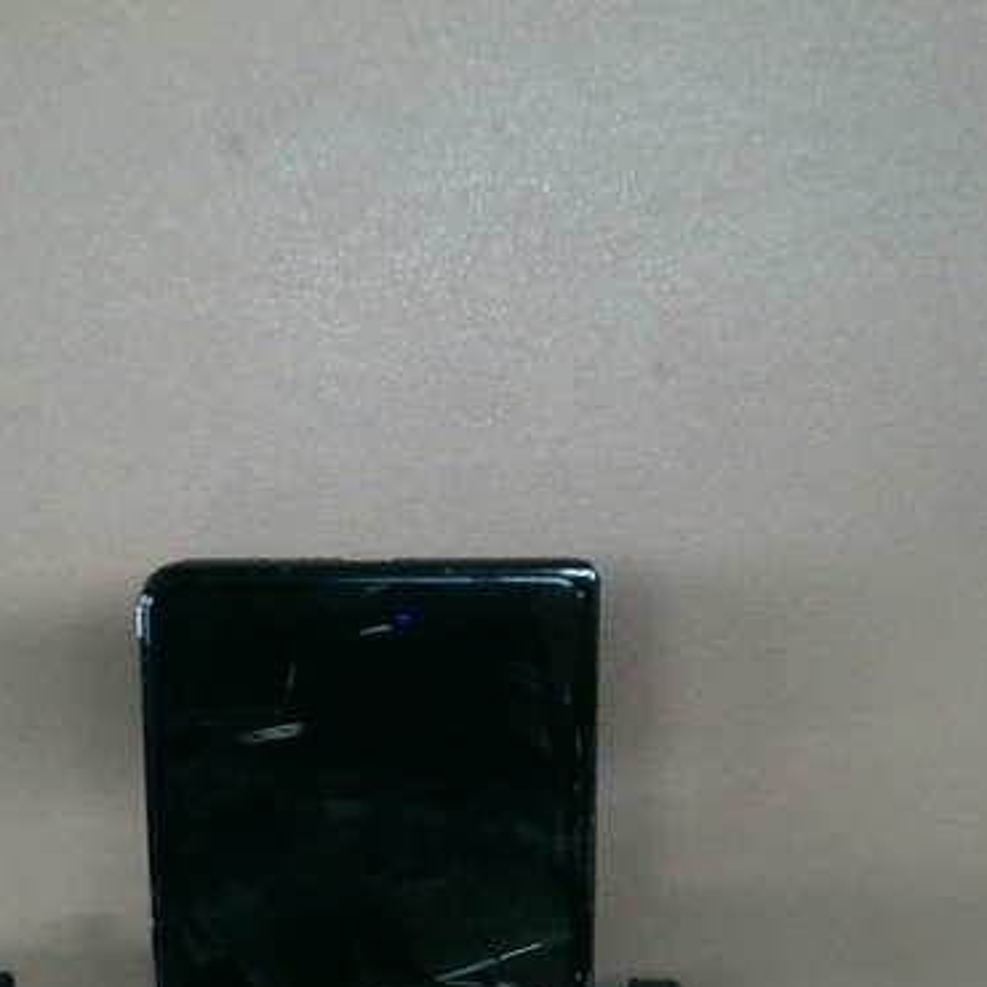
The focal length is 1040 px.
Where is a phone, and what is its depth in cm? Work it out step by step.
Location: (372, 729)
Opposite edges: (153, 898), (590, 898)
Span in the image = 590 - 153 = 437 px
Actual span: about 6.9 cm
Depth = focal length * actual span / span in the image = 1040 * 6.9 / 437 = 16.4 cm
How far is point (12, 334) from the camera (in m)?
0.161
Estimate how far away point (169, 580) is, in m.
0.157
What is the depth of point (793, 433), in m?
0.162
